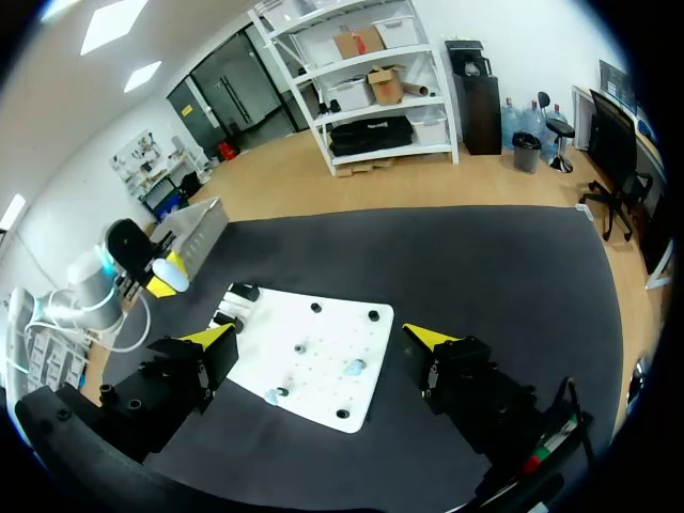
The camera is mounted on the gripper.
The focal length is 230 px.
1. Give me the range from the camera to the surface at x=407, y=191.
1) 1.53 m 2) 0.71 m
1)
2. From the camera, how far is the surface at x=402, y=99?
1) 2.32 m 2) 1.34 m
2)
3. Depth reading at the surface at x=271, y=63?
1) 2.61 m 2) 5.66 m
1)
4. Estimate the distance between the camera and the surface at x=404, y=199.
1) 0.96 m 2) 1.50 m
2)
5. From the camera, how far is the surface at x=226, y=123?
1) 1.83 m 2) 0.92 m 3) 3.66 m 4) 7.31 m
3)
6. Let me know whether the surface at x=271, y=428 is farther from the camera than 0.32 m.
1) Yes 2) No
2)
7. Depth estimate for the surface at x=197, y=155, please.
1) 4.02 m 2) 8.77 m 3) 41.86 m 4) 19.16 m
1)
